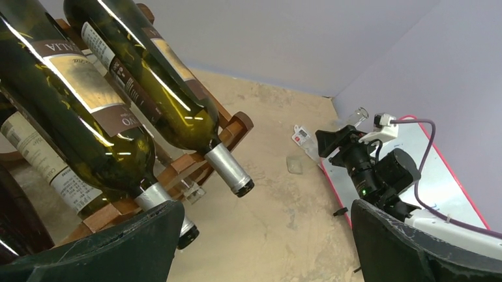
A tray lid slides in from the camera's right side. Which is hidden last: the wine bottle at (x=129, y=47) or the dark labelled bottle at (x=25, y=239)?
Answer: The dark labelled bottle.
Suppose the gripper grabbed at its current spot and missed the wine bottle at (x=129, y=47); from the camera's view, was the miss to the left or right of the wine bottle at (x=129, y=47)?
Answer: Right.
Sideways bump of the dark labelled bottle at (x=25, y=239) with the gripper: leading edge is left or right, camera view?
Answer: Left.
